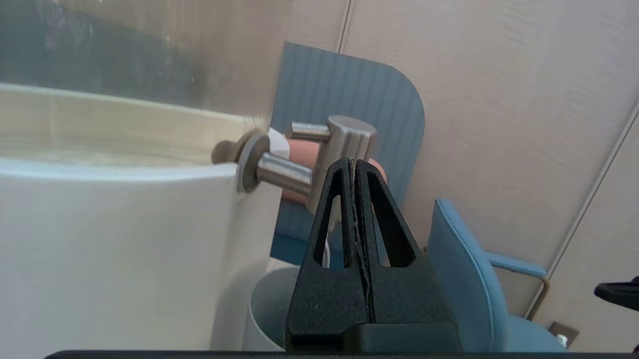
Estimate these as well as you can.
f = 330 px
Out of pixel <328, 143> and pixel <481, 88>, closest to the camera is pixel <328, 143>.
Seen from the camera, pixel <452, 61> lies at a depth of 93.7 cm.
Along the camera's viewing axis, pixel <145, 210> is 13.0 cm out.
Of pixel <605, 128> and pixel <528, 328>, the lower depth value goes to pixel <605, 128>.
